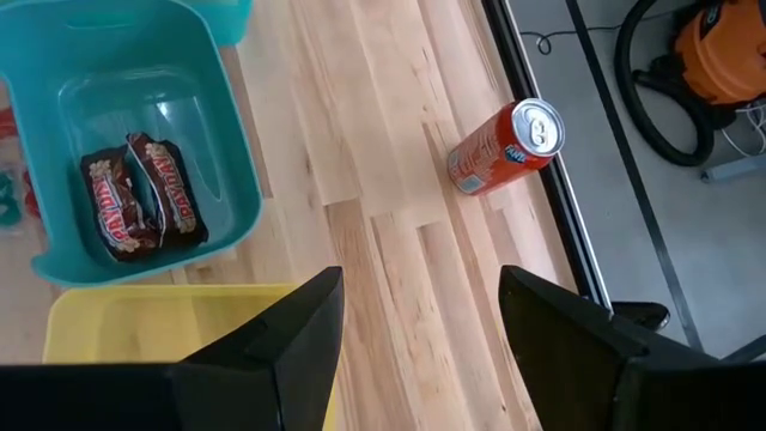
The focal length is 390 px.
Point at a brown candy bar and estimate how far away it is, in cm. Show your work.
Pixel: (128, 237)
Opposite edges: (99, 151), (136, 257)
Apparent size = √((136 − 99)² + (257 − 151)²) = 112 px
Real size ≈ 9.2 cm
Distance = focal length × real size ÷ apparent size = 390 × 9.2 ÷ 112 = 32.0 cm
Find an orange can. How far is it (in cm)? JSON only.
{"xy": [515, 144], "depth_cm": 33.3}
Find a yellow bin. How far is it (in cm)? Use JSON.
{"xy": [121, 323], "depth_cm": 31.2}
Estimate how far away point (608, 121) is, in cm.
181.3
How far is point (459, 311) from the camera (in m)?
0.414
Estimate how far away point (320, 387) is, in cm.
8.1
